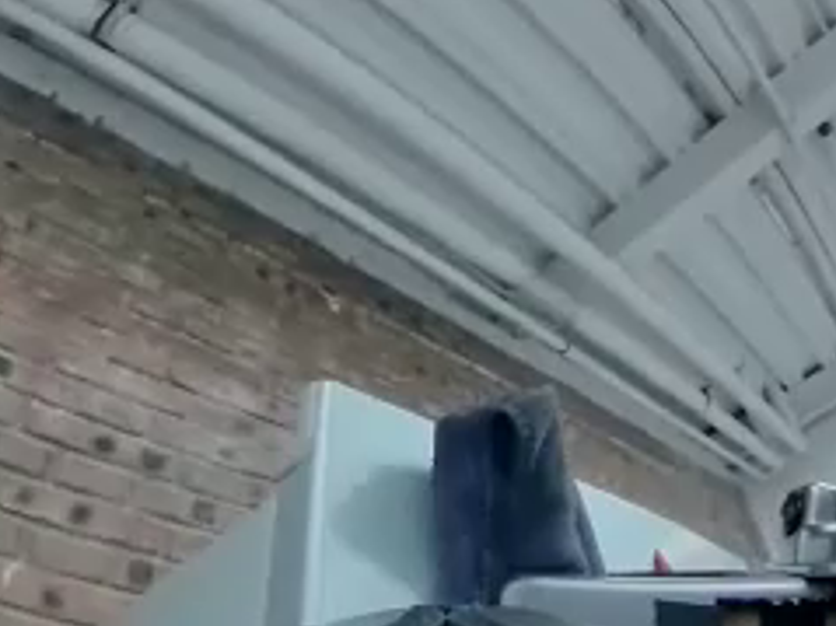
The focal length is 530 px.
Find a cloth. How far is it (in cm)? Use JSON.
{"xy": [508, 498], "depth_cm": 19.2}
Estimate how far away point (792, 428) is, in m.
2.301
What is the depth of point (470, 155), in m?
1.176
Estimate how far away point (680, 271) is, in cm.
202.7
